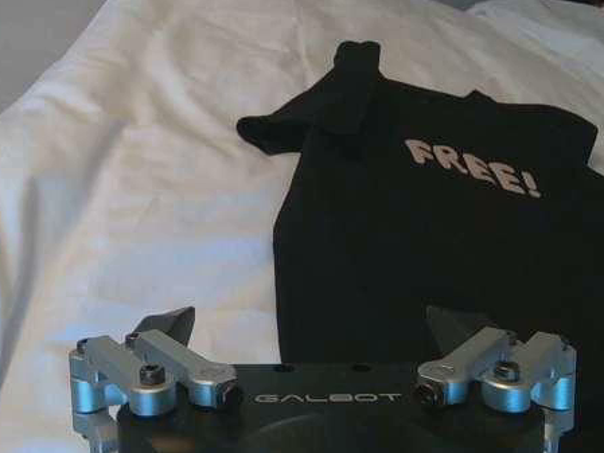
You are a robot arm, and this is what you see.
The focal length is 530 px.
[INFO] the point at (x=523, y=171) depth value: 64 centimetres
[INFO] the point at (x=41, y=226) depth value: 36 centimetres
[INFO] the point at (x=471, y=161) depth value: 62 centimetres
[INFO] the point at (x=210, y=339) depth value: 32 centimetres
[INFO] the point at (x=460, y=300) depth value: 40 centimetres
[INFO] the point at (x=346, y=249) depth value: 40 centimetres
